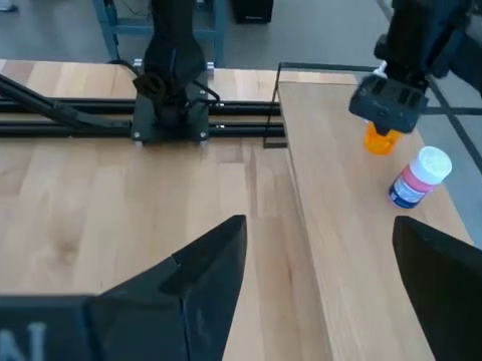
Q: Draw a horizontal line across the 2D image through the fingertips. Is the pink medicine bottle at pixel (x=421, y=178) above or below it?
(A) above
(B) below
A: A
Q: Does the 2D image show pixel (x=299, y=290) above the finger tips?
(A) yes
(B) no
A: B
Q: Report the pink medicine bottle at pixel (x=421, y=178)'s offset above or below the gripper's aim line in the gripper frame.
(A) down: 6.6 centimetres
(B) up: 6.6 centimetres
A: A
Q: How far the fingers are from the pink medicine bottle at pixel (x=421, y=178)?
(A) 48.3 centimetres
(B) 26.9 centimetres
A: B
